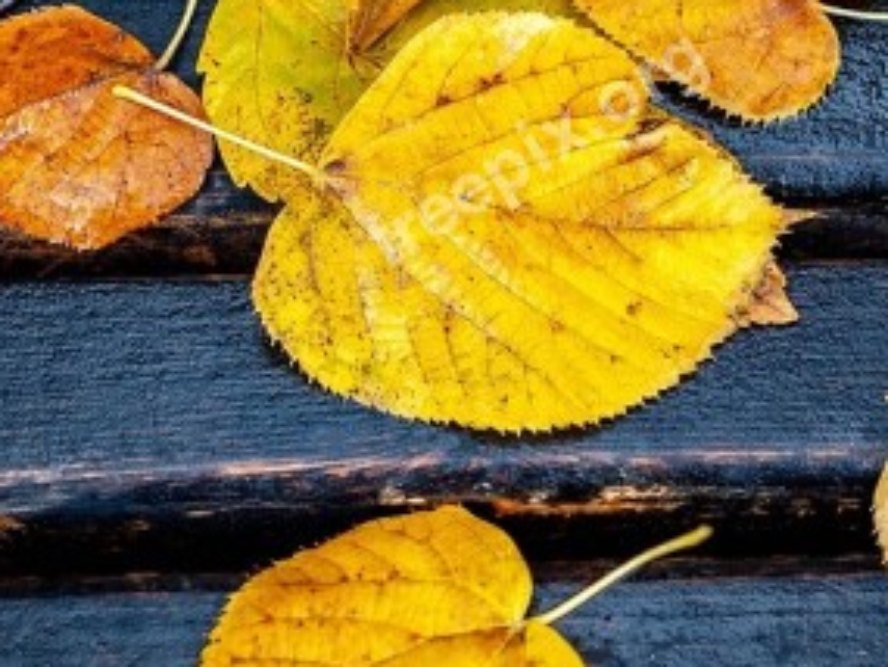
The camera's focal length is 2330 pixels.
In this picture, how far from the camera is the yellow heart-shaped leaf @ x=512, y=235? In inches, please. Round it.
The yellow heart-shaped leaf @ x=512, y=235 sits about 14 inches away.
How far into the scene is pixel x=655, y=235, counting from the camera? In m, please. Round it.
0.36 metres from the camera.
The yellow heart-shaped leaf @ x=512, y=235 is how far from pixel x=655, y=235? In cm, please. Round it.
Roughly 2 centimetres in a straight line.
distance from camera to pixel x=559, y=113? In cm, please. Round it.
Roughly 35 centimetres from the viewpoint.
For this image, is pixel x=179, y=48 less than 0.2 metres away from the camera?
no
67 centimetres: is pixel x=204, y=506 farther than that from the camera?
no
